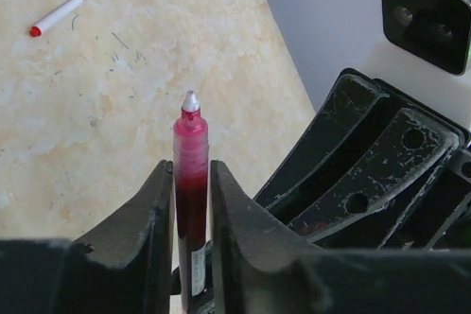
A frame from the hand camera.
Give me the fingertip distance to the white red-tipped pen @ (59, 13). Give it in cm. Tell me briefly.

28.4 cm.

